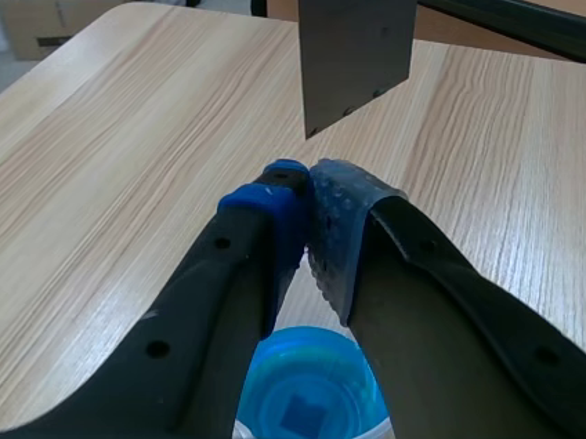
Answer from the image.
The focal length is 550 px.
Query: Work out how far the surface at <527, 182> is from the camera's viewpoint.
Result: 42.0 cm
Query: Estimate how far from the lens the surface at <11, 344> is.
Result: 32.4 cm
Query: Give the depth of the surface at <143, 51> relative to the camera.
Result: 57.3 cm
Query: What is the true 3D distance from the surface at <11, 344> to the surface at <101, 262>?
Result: 7.6 cm
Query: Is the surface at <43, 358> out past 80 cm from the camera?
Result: no
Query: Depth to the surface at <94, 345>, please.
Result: 32.4 cm
